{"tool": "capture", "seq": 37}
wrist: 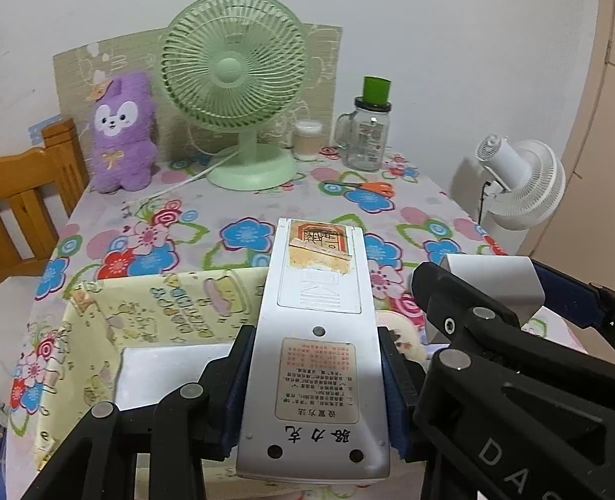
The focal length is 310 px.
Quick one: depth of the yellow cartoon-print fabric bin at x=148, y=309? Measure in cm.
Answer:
Approximately 22.8 cm.
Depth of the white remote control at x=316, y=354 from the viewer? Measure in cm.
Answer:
Approximately 9.7 cm.
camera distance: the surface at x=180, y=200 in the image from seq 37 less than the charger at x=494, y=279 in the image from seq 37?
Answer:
No.
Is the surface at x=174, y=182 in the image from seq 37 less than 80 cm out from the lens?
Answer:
Yes.
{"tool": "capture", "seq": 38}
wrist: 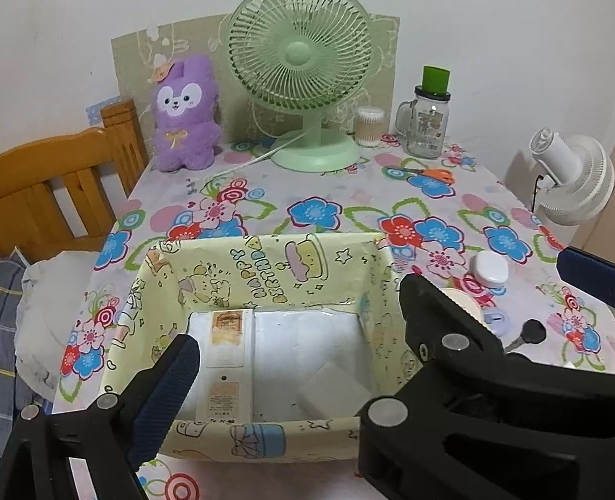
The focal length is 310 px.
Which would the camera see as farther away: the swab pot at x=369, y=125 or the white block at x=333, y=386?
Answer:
The swab pot.
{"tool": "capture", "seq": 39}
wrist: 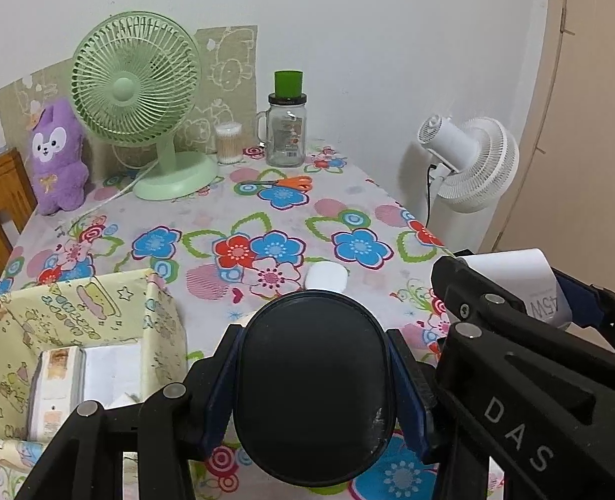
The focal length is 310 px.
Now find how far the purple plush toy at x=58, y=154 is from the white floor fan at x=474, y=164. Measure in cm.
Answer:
Approximately 94.4 cm.
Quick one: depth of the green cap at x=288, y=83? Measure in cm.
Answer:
Approximately 49.4 cm.
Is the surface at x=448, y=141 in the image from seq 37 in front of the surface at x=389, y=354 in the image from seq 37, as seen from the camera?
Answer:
No.
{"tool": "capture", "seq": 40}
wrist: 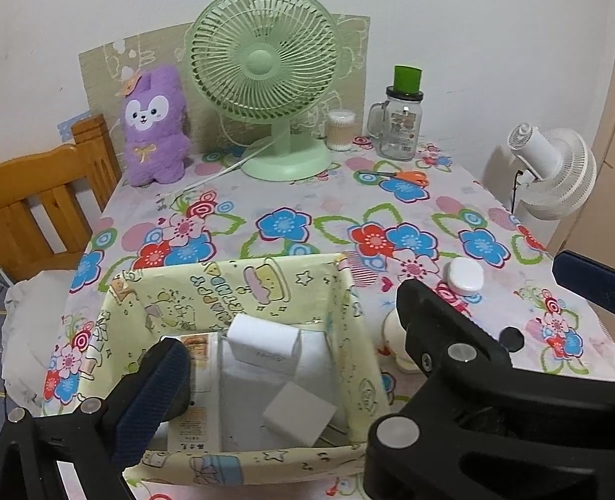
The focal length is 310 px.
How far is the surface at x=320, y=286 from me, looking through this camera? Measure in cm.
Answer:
Approximately 25.5 cm.
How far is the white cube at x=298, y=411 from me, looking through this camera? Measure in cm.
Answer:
Approximately 20.9 cm.
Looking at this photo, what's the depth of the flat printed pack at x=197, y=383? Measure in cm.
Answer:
Approximately 22.7 cm.
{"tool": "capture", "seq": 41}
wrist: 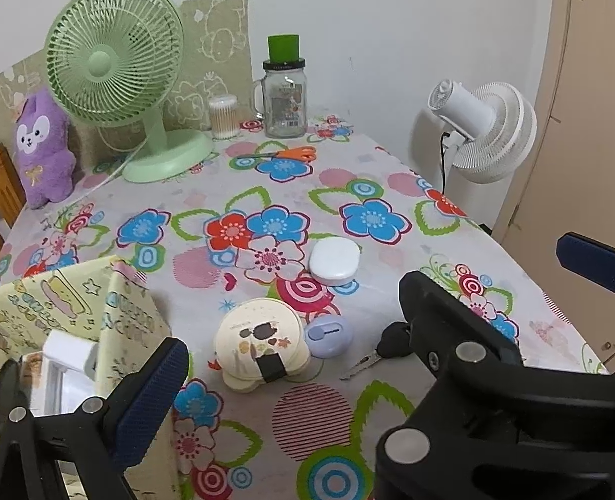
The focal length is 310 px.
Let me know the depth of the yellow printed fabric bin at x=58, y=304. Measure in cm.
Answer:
Approximately 18.0 cm.
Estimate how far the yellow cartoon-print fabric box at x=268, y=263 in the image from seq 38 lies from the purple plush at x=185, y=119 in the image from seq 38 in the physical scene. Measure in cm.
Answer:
Approximately 38.8 cm.
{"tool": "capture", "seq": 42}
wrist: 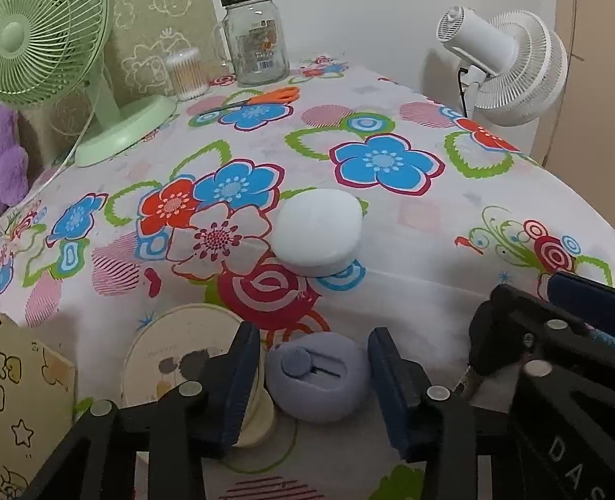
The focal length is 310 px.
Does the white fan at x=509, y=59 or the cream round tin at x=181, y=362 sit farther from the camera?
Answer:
The white fan.
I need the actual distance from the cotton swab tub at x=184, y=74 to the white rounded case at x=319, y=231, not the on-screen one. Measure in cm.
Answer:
Approximately 39.1 cm.
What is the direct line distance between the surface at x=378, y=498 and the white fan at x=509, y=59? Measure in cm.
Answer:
Approximately 69.5 cm.
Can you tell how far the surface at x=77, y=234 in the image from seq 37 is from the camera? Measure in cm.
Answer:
Approximately 39.4 cm.
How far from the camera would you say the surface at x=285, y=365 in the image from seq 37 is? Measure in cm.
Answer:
Approximately 9.3 cm.
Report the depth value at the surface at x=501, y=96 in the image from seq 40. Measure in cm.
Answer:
Approximately 66.2 cm.
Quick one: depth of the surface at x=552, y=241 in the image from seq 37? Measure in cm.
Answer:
Approximately 105.4 cm.
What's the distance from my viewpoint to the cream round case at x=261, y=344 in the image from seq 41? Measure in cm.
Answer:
Approximately 22.7 cm.
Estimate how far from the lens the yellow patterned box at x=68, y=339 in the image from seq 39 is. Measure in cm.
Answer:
Approximately 23.3 cm.
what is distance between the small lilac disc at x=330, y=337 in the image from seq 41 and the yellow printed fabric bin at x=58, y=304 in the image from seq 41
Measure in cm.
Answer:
Approximately 22.1 cm.
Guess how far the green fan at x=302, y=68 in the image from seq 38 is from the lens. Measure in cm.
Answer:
Approximately 36.8 cm.
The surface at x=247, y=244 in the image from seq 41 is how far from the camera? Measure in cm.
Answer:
Approximately 32.8 cm.
